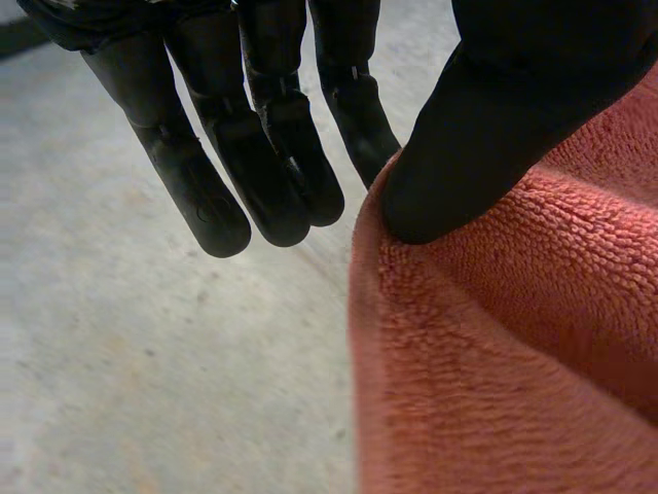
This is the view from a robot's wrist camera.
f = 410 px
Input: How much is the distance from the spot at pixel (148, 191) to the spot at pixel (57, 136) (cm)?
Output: 32.1 cm
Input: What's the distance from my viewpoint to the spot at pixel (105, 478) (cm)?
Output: 48.4 cm
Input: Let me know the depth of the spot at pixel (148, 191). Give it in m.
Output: 0.761 m
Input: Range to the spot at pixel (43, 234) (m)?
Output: 0.722 m
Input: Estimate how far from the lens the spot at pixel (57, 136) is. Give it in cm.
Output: 88.4 cm
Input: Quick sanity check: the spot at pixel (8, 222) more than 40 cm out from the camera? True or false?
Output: true
